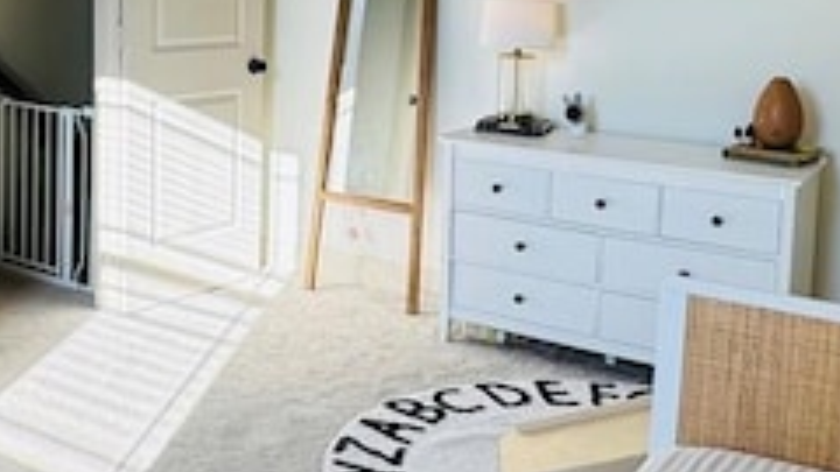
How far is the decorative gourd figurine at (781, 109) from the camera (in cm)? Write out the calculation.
Edges: (778, 75), (778, 153)
Actual span ≈ 25.3 cm
Span in pixels = 153 - 75 = 78 px
Focal length ≈ 1070 px
Distance from the camera = focal length * actual span / span in pixels = 1070 * 25.3 / 78 = 347.1 cm
